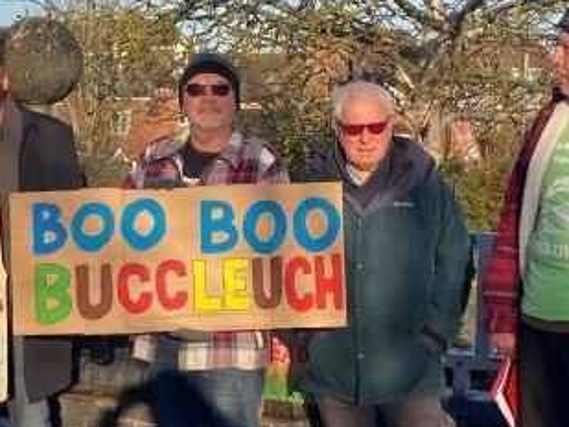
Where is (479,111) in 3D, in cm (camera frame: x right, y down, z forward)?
(107, -56, 784)

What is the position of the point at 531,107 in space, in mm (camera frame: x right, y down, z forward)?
(1331, -574, 7767)

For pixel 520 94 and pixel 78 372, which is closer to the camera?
pixel 78 372

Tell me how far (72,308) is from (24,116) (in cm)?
78

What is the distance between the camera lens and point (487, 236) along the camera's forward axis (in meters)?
5.76

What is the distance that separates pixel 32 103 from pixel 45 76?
1.15 ft

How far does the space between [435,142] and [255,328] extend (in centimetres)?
290

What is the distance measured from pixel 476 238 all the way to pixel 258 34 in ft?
8.41

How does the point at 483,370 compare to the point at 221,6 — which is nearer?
the point at 483,370

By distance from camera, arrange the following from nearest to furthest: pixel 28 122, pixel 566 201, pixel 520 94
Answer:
pixel 566 201, pixel 28 122, pixel 520 94

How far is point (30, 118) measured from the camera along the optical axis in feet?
17.7

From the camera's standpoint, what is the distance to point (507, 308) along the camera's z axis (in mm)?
4769

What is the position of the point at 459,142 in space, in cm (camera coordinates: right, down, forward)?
(95, -39, 782)

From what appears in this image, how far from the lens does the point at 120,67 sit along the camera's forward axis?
830 cm

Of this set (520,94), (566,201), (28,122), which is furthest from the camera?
(520,94)

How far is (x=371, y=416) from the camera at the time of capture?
17.3 feet

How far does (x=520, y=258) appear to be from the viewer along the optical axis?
15.6 feet

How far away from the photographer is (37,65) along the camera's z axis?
6.91 meters

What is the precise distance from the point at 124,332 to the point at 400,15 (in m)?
3.21

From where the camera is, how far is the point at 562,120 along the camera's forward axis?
4.62 metres

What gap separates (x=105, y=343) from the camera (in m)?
5.82

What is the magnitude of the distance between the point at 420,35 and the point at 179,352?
3.18 metres

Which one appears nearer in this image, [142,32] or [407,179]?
[407,179]
